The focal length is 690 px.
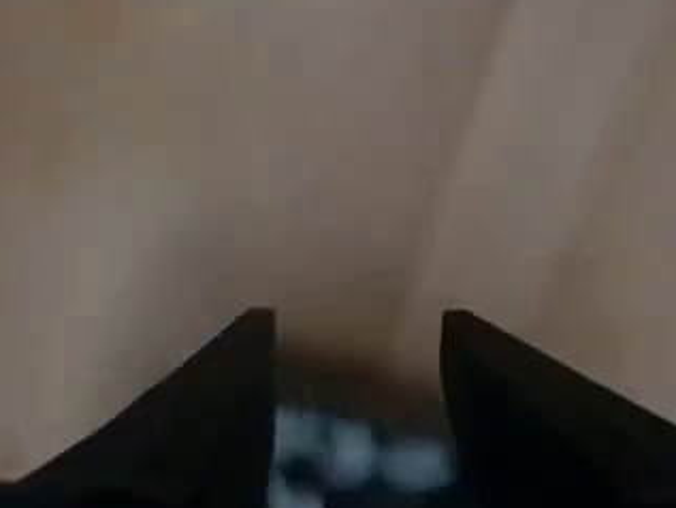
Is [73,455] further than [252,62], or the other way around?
[252,62]

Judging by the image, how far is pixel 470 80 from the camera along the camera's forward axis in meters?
0.180

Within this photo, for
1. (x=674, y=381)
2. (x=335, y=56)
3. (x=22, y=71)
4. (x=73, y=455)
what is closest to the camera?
(x=73, y=455)

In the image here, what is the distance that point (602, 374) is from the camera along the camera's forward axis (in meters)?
0.237

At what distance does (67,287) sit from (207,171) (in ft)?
0.144

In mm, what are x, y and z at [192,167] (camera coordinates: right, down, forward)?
(-35, -21, 163)

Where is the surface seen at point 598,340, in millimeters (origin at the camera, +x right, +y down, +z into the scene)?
(85, 28, 230)

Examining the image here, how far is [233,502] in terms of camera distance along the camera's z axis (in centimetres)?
7.5

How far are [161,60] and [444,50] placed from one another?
0.071 m

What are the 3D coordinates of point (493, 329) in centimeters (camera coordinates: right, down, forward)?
(2.2, 1.1, 9.9)

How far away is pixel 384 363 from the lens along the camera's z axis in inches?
8.05

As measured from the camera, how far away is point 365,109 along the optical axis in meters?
0.173

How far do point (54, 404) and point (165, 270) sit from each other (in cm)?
4.5

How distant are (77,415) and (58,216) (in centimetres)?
5.4

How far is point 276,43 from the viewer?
0.522ft

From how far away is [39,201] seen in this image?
0.154 metres

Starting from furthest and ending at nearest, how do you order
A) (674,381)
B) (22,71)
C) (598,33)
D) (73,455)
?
(674,381) → (598,33) → (22,71) → (73,455)

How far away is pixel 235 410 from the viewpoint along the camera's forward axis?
2.86 inches

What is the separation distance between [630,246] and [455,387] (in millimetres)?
142

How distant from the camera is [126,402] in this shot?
0.181 metres

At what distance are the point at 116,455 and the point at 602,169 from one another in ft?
0.587

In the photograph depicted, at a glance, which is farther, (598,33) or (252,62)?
(598,33)
